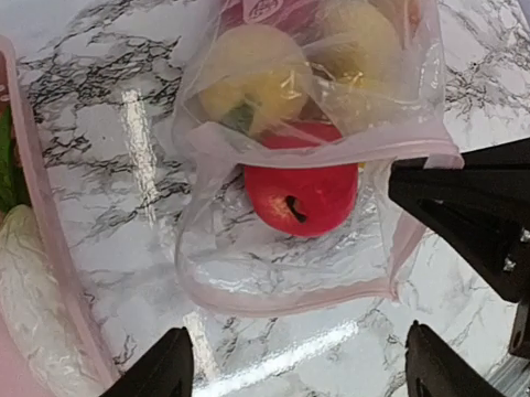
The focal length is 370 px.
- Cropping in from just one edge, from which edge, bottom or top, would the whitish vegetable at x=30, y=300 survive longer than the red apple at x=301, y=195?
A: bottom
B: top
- B: top
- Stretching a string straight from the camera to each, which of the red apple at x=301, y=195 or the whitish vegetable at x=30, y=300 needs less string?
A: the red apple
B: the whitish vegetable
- B: the whitish vegetable
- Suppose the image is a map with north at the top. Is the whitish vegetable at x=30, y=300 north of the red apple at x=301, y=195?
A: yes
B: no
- B: no
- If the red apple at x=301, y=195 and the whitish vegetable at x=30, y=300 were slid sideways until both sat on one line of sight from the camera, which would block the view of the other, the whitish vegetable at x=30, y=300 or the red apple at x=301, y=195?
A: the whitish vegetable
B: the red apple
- A: the whitish vegetable
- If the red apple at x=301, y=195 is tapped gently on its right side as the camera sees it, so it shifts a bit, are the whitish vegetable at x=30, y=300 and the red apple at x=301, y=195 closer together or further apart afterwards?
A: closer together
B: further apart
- A: closer together
